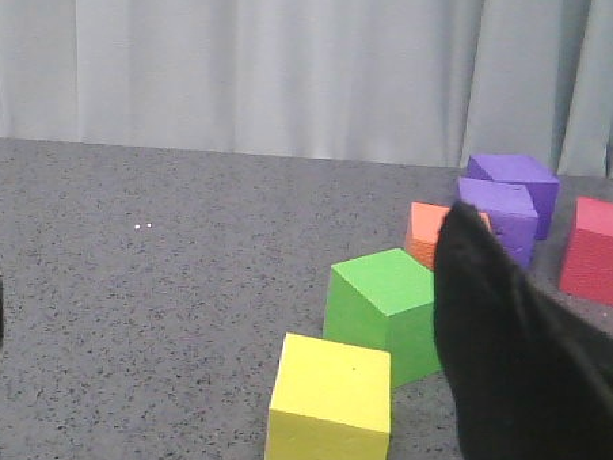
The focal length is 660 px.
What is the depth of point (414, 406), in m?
0.421
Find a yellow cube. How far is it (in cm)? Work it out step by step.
Position in the image: (327, 445)
Edge pixels: (269, 412), (389, 424)
Size in pixels = √((389 − 269)² + (424 − 412)²) = 121 px
True size ≈ 5.9 cm
Distance = focal length × true size / size in pixels = 660 × 5.9 / 121 = 32.2 cm
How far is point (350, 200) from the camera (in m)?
0.678
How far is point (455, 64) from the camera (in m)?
0.726
